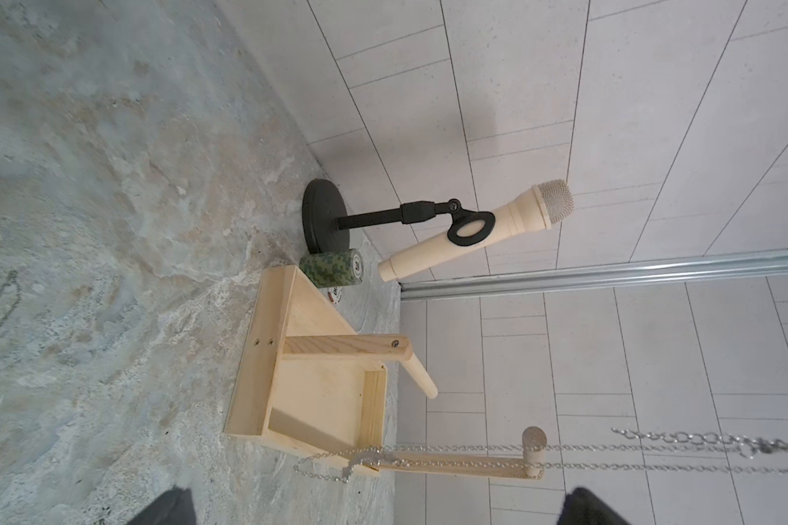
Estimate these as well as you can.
Is the green patterned roll positioned less than 200 mm from the arm's fingertips? True or false?

False.

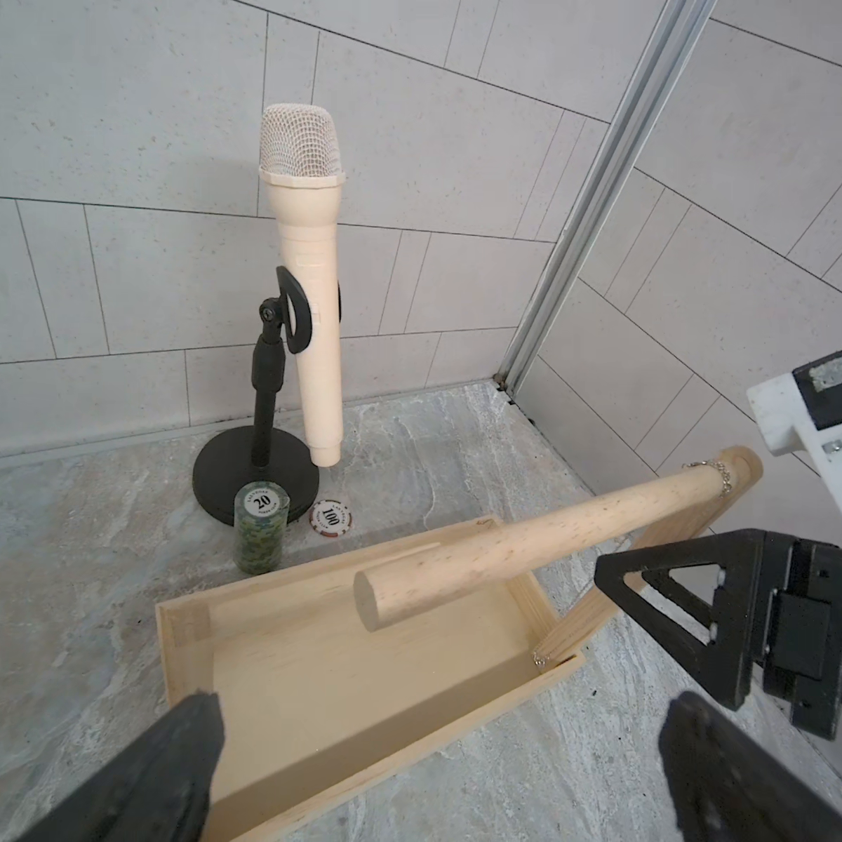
Is the cream microphone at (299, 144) positioned less than 100 mm from the arm's fingertips? True or false?

False.

